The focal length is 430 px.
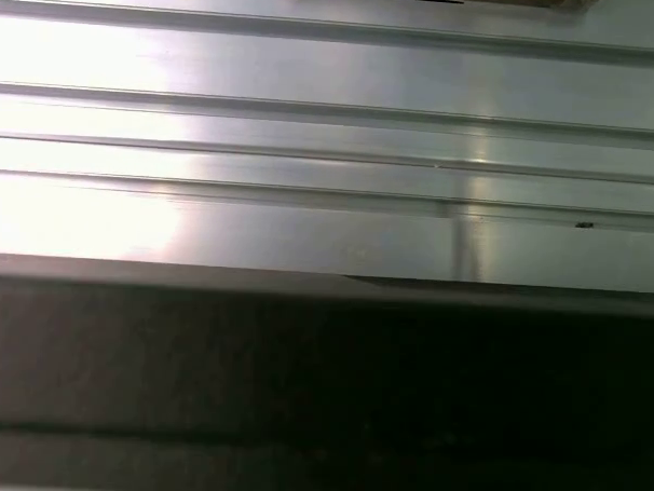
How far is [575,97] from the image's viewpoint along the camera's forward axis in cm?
20.5

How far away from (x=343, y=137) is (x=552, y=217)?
0.362ft

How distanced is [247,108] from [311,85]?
32 millimetres

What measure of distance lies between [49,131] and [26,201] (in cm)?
3.5

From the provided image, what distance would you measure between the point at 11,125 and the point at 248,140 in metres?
0.110

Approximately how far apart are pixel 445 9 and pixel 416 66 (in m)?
0.031

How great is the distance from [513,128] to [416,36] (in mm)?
64

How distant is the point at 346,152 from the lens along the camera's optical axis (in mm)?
205

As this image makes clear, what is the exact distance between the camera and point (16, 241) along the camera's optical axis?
0.660 ft

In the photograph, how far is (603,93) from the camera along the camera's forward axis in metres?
0.205

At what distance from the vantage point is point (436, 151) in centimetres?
20.6

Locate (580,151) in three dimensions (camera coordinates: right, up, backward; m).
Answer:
(0.123, 0.046, -0.208)

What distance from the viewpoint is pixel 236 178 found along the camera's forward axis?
204 millimetres

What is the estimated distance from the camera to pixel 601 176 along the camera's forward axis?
0.209 meters

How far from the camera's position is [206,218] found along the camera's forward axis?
0.676ft

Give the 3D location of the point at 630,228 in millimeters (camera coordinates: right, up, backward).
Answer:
(151, 9, -211)

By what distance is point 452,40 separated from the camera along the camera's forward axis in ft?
0.669

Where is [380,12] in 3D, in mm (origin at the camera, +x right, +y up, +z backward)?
(25, 110, -203)
